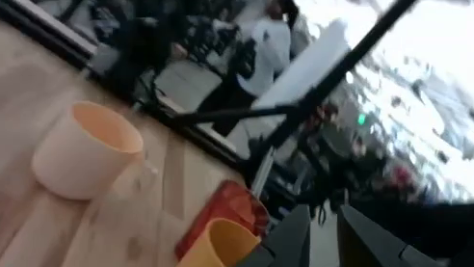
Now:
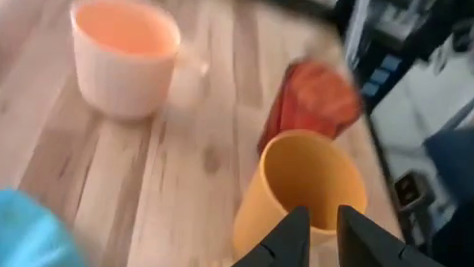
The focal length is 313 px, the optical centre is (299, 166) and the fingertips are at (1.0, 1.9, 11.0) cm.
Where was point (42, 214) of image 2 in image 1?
out of view
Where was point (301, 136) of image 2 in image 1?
[235, 224]
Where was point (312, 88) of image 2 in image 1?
[237, 201]
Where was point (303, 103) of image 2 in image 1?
[232, 209]
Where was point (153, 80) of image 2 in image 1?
[111, 167]
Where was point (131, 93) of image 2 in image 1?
[89, 173]
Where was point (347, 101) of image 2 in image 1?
[261, 217]
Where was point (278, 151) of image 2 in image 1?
[217, 230]
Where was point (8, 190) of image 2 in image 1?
out of view
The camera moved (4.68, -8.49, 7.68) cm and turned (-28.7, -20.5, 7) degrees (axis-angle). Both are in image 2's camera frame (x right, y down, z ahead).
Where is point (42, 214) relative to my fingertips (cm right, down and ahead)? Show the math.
Match in image 1: out of view, so can't triangulate
Estimated depth ≈ 23.4 cm
Right of the camera ≈ -19.5 cm
Down from the camera ≈ 3.6 cm
Offset = (right, down, depth) - fingertips = (-19.5, 3.6, 23.4) - (1.0, 1.9, 11.0) = (-20.5, 1.7, 12.4) cm
Is that point where the fingertips would close? no
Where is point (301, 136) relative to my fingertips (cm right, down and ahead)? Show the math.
Match in image 1: (235, 224)
Lens distortion: small
With the camera's turn undone = (235, 224) rotated by (28.7, 20.5, -7) degrees = (348, 62)
Shift in y = 62 - 136 = -74 px
Pixels from centre = 62 - 166 = -104 px
Depth = (focal length * move down - pixels from centre * move ahead) / shift = (313 * (-8.49) - (-104) * 7.68) / (-74) = (-2657.37 - (-798.72)) / (-74) = -1858.65 / (-74) = 25.1 cm
Right of the camera = (x - centre x) * depth / focal length = (301 - 299) * 25.1 / 313 = 0.2 cm
Down from the camera = (y - centre y) * depth / focal length = (136 - 166) * 25.1 / 313 = -2.4 cm
Offset = (right, down, depth) - fingertips = (0.2, -2.4, 25.1) - (1.0, 1.9, 11.0) = (-0.8, -4.3, 14.1) cm
Is that point where the fingertips would close? no
